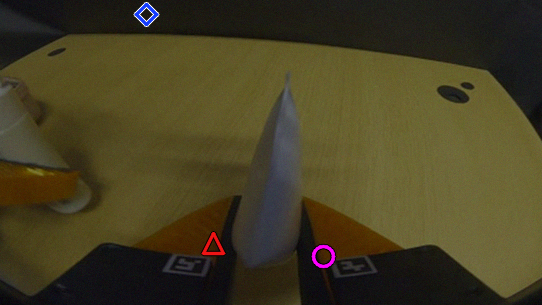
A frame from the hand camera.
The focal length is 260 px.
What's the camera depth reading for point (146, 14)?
Looking through the camera, point (146, 14) is about 40.7 centimeters away.

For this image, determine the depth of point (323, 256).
The distance from the camera to point (323, 256) comes out to 9.2 centimeters.

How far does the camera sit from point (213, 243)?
The range from the camera to point (213, 243) is 10.0 centimeters.

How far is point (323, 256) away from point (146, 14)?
The distance of point (323, 256) from point (146, 14) is about 56.2 centimeters.

